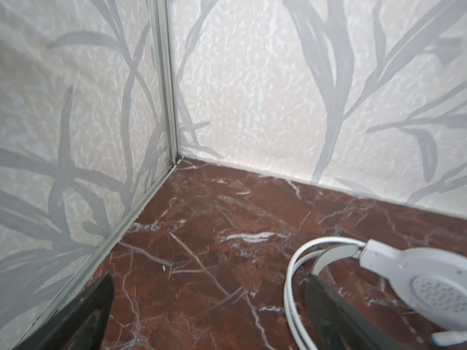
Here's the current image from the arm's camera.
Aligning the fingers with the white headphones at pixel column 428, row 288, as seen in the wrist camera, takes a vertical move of 139 millimeters down.
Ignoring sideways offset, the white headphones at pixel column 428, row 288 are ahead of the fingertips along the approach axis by 93 millimeters.
